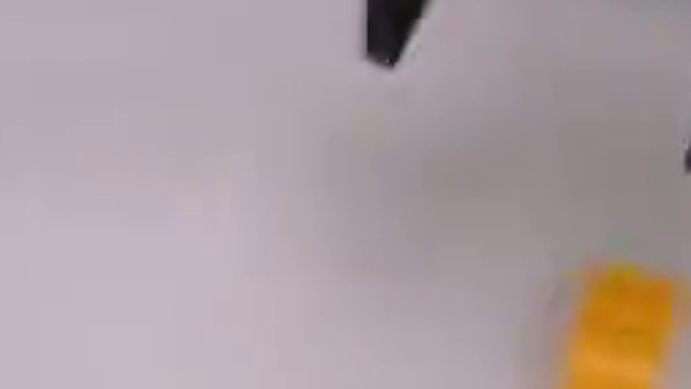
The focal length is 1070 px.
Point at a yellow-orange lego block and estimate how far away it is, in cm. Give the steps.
Pixel: (629, 311)
Endpoints: (573, 334), (667, 359)
Size in pixels = √((667 - 573)² + (359 - 334)²) = 97 px
Real size ≈ 3.1 cm
Depth = focal length × real size / size in pixels = 1070 × 3.1 / 97 = 34.2 cm
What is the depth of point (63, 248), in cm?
42.6
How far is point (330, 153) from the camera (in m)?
0.450
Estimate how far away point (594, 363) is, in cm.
33.8
